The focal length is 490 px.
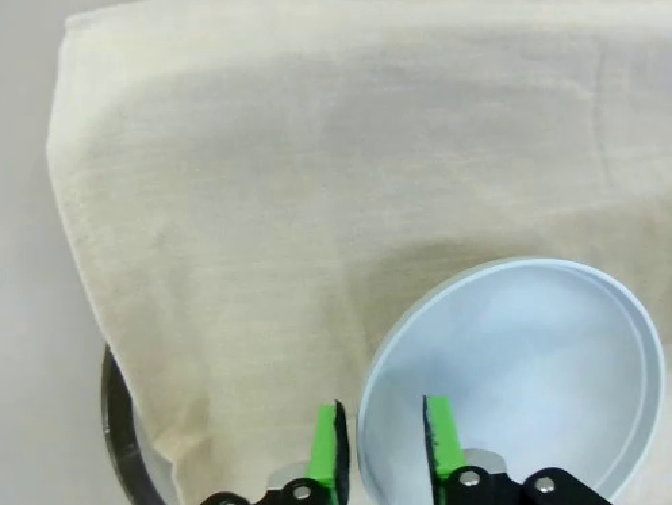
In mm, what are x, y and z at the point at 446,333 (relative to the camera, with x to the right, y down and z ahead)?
(39, 28, 167)

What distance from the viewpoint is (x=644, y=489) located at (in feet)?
0.736

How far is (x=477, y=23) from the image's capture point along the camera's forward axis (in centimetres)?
17.9

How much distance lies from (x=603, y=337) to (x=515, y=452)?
0.057m

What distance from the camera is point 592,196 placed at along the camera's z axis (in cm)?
19.8

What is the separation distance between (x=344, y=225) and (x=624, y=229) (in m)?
0.135

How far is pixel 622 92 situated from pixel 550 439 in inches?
6.16

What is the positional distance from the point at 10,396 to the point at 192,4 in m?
0.186

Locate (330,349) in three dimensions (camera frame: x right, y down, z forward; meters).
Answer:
(-0.002, 0.039, 0.192)

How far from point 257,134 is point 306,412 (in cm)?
11.2

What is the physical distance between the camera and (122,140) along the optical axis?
0.562 feet

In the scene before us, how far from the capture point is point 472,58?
0.180 metres

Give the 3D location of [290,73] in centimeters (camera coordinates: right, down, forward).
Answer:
(-1.8, -6.7, 17.7)

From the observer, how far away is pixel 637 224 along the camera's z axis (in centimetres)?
20.6

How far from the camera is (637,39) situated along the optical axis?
19.1 centimetres

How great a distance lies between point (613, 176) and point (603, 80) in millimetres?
44

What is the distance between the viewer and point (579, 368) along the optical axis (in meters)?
0.171

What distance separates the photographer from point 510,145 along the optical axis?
186mm
